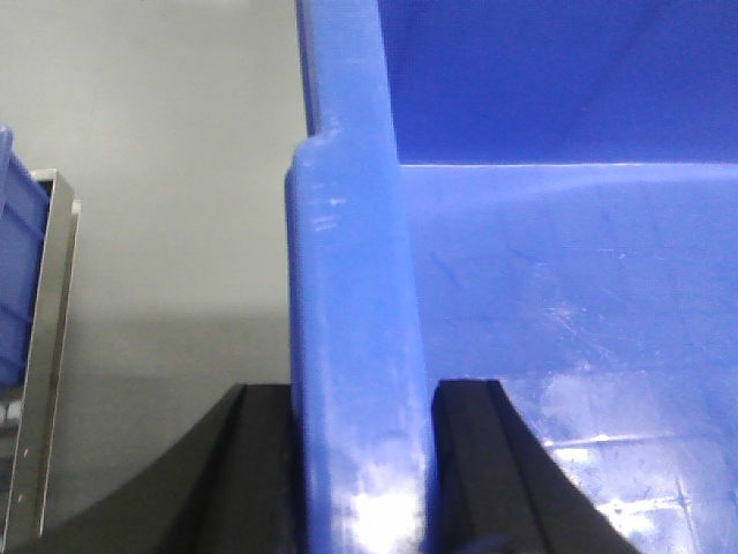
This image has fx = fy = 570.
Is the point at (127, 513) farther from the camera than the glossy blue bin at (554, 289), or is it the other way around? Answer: The glossy blue bin at (554, 289)
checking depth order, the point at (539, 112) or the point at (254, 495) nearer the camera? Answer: The point at (254, 495)
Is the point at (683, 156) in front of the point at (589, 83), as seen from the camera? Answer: No
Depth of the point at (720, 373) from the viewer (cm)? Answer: 31.3 centimeters
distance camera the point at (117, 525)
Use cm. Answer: 6.9 centimeters
